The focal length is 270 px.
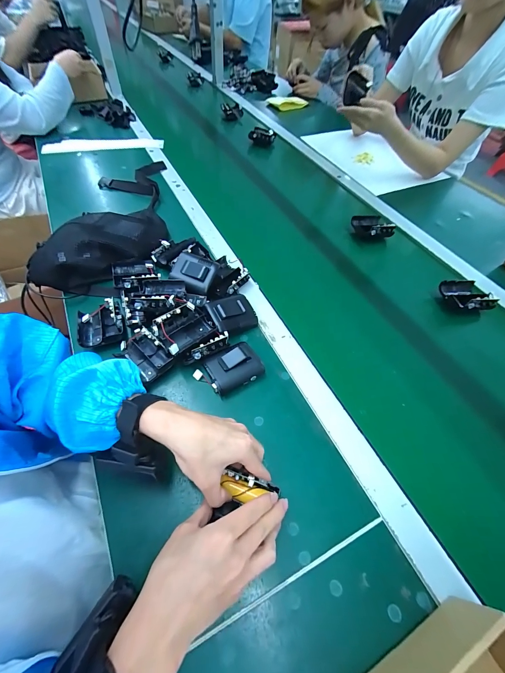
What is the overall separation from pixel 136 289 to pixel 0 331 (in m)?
0.228

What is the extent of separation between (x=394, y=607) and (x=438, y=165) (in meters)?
0.962

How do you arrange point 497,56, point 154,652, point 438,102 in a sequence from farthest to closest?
point 438,102, point 497,56, point 154,652

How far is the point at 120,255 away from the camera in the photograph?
0.507 meters

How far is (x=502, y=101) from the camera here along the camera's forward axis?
26.58 inches

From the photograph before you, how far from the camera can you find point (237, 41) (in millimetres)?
1599

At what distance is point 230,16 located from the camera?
4.822 ft

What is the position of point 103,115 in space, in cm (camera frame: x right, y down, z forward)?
(-53.6, -78.9, 96.5)

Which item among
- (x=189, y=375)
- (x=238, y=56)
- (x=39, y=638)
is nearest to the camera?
(x=39, y=638)

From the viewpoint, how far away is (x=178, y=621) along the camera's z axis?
0.689 ft

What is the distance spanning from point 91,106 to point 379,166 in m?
1.051

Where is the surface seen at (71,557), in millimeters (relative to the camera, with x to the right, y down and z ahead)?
(-188, 229, 273)

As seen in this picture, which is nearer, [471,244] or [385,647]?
[385,647]

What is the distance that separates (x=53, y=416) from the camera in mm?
260

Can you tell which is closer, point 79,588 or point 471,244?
point 79,588

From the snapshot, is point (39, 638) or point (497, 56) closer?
point (39, 638)

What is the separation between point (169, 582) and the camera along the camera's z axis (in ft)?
0.718

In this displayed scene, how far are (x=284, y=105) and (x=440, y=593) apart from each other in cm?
136.1

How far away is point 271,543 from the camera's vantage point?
0.269m

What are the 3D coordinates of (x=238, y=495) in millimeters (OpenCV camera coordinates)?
(-17, 181, 310)

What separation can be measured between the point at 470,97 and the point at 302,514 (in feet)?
3.376

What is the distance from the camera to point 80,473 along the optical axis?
39.3cm

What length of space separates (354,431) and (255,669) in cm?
26.4
